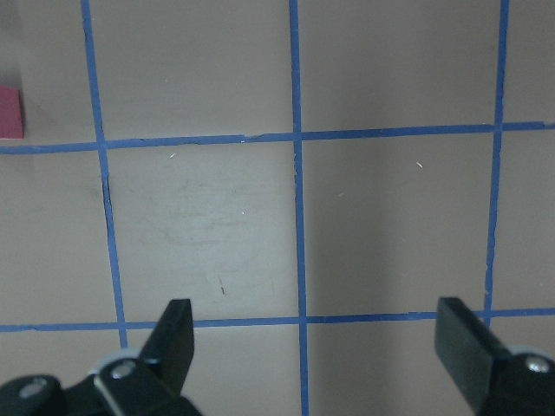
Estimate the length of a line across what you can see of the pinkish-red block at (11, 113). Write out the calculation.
Physical span ~ 5.8 cm
Edge pixels: (11, 88), (11, 138)
Span in the image = 138 - 88 = 50 px
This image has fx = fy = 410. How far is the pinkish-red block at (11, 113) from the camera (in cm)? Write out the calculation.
Depth = focal length * physical span / span in the image = 410 * 5.8 / 50 = 47.6 cm
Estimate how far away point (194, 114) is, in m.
0.486
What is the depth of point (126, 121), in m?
0.488
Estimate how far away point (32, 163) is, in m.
0.499
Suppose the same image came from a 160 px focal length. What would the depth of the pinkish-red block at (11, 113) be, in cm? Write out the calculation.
Depth = focal length * physical span / span in the image = 160 * 5.8 / 50 = 18.6 cm
